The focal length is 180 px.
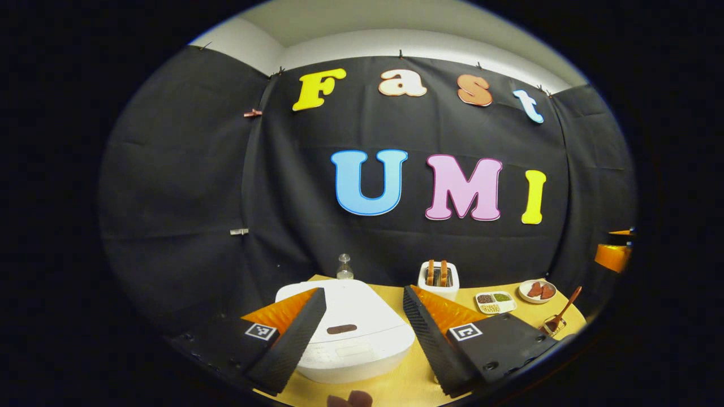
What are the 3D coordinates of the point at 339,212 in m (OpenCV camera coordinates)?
(-0.099, 0.030, 0.785)

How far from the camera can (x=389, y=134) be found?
0.716m

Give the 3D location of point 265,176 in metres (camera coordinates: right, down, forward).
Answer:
(-0.504, -0.182, 0.834)

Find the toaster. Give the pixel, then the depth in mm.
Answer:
(438, 279), 475 mm

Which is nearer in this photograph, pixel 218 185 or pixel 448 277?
pixel 448 277

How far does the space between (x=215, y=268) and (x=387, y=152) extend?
3.393 ft

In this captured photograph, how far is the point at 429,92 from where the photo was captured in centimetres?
65.7

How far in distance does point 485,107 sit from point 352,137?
68.6 cm

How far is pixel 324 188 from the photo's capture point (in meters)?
0.787

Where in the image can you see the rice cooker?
(344,331)

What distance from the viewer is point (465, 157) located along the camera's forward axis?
661 millimetres

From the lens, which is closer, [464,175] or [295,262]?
[464,175]

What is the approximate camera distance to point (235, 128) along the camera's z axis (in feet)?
2.298

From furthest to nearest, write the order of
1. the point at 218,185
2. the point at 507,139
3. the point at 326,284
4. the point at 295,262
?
the point at 295,262
the point at 218,185
the point at 507,139
the point at 326,284

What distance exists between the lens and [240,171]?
78.9 cm

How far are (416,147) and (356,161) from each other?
0.871ft

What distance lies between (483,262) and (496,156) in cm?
55.8

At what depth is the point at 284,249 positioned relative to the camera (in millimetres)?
855

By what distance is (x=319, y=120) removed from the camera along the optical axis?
76.2cm
